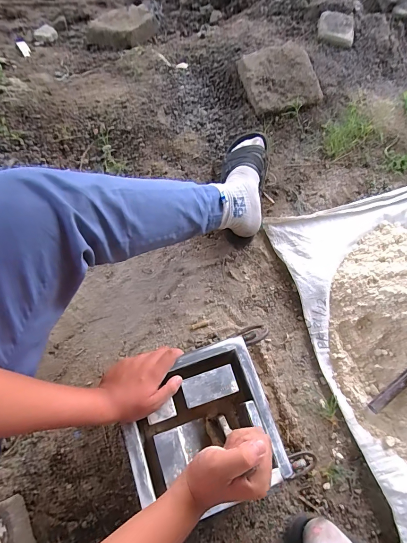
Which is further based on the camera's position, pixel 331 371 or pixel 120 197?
pixel 331 371

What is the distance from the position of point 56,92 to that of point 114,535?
3.480 ft

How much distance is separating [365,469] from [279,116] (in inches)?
34.85

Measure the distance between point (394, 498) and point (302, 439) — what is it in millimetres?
192

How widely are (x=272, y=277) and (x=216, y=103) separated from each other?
553 mm

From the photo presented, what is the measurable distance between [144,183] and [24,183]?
0.197 m

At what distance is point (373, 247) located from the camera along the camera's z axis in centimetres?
74.1

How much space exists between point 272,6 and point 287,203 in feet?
2.724

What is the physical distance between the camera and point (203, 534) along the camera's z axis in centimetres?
54.9

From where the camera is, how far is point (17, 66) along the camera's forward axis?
1.147 m

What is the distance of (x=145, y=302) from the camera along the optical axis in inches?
28.40

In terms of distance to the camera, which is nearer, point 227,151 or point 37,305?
point 37,305

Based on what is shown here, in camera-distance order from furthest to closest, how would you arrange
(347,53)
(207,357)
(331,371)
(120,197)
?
1. (347,53)
2. (331,371)
3. (207,357)
4. (120,197)

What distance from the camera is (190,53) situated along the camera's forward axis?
106.4cm

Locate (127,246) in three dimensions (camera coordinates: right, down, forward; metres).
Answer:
(-0.122, -0.039, 0.513)

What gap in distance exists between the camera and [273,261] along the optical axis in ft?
2.513

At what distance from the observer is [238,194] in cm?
68.2

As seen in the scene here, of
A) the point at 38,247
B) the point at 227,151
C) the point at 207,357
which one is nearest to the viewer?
the point at 38,247

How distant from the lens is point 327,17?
3.409ft

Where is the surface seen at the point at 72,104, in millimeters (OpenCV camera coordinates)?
(-357, -454, 897)

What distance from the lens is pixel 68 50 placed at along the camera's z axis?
1.236 metres

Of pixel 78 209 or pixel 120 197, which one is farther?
pixel 120 197

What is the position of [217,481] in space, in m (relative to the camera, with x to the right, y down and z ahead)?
(0.015, 0.223, 0.319)
